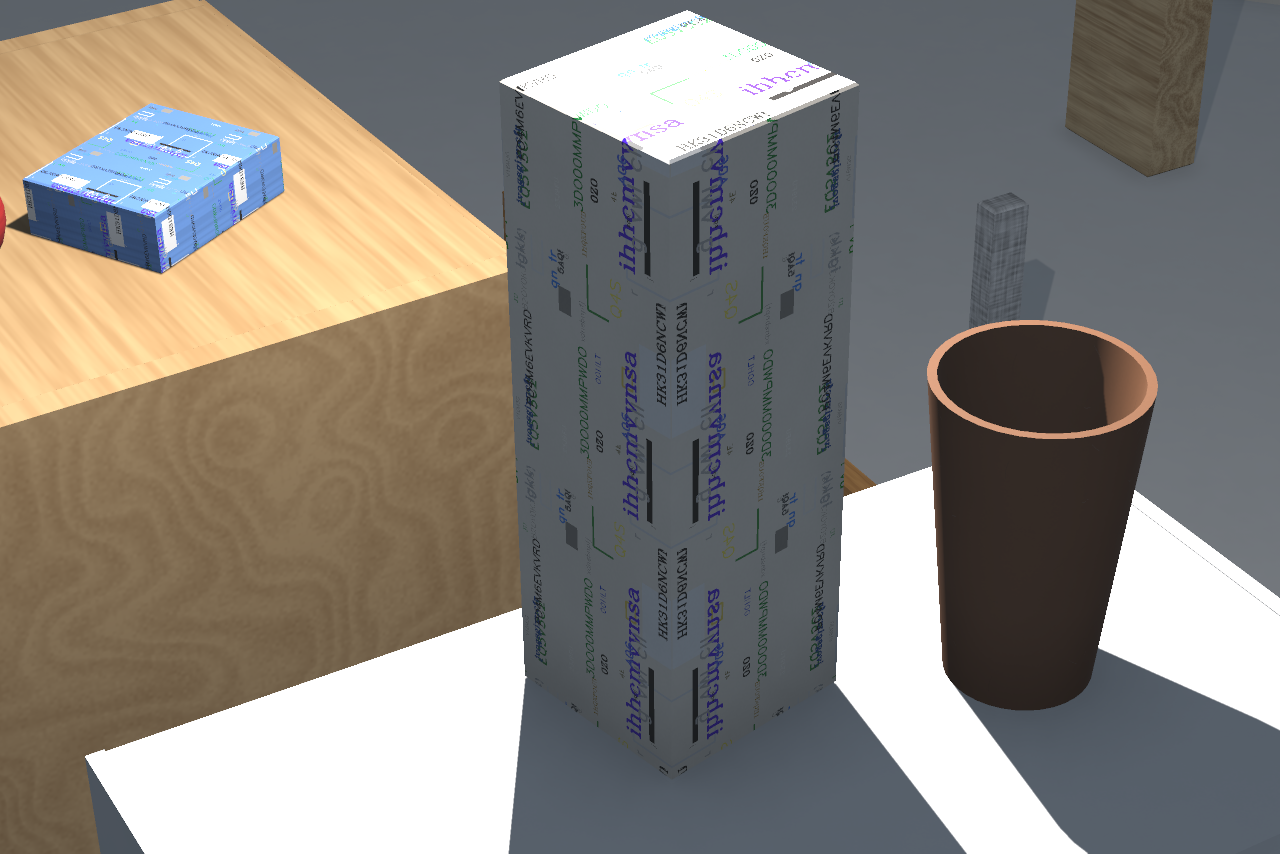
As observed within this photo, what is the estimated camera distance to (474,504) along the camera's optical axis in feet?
3.898

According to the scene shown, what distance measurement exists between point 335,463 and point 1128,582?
0.407 meters

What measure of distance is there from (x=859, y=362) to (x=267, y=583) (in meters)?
2.439

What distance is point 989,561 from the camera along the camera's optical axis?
768 mm

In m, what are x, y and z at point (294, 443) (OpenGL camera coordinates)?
(-0.150, -0.007, -1.115)

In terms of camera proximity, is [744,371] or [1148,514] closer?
[744,371]

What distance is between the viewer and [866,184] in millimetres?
3983

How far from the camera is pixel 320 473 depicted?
3.710 ft

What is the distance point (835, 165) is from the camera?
0.709 metres

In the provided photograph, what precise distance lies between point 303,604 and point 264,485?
70mm

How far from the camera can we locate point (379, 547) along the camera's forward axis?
46.01 inches

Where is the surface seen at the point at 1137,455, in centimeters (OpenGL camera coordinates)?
(14.7, -0.8, -75.7)

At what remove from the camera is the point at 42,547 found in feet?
3.507

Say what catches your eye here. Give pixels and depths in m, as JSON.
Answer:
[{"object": "cup", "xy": [1031, 501], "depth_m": 0.749}]

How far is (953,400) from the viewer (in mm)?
788

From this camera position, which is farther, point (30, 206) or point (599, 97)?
point (30, 206)

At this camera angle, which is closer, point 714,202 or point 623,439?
point 714,202

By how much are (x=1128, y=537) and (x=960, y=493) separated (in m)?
0.139
